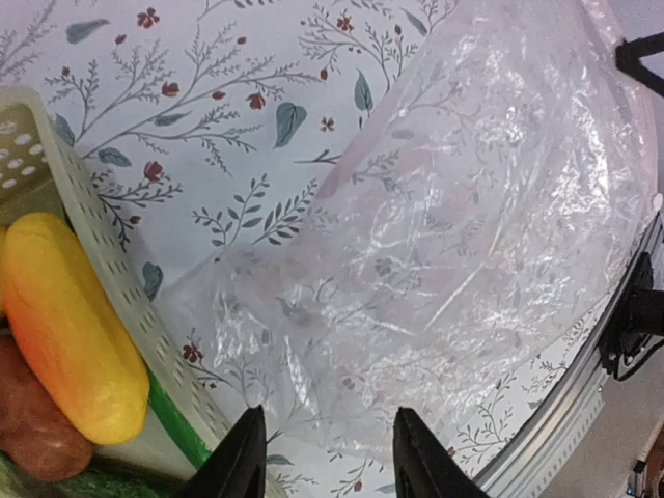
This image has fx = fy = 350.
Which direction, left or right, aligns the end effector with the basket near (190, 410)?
left
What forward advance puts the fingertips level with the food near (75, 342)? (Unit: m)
0.024 m
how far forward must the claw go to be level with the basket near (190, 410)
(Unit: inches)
0.7 in
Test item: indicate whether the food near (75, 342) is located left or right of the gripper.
left
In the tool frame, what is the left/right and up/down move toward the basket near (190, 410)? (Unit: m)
0.053 m to the left, 0.021 m down
